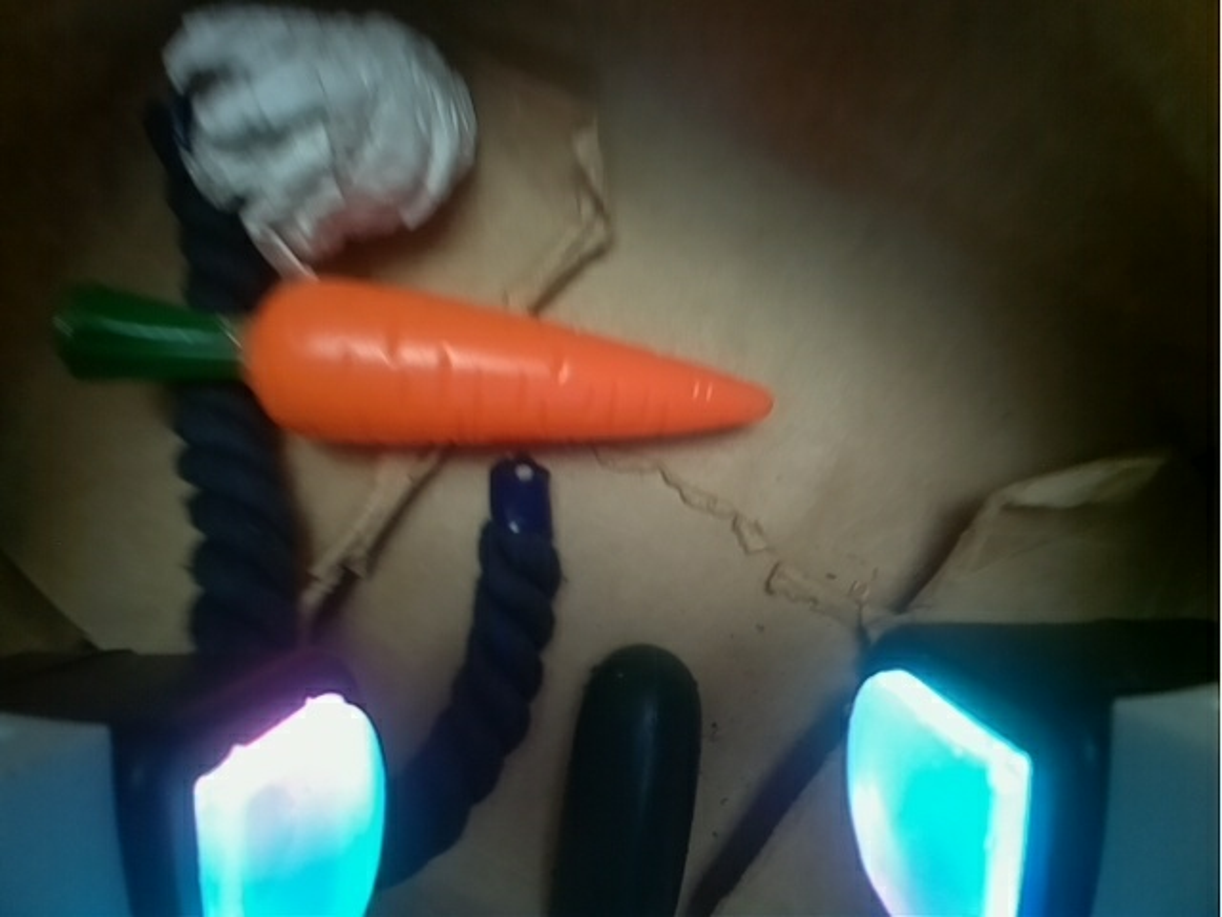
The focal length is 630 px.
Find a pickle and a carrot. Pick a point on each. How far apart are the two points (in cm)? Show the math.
Pickle: pixel (627, 784), depth ≈ 12.8 cm
Carrot: pixel (497, 383), depth ≈ 11.9 cm
Difference across the image ≈ 8.5 cm
Depth difference = 12.8 − 11.9 = 0.9 cm
Total distance = √(difference across the image² + depth difference²) = √(8.5² + 0.9²) = 8.5 cm
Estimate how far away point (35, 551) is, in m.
0.136
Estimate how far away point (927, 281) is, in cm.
14.1
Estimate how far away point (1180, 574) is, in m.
0.137
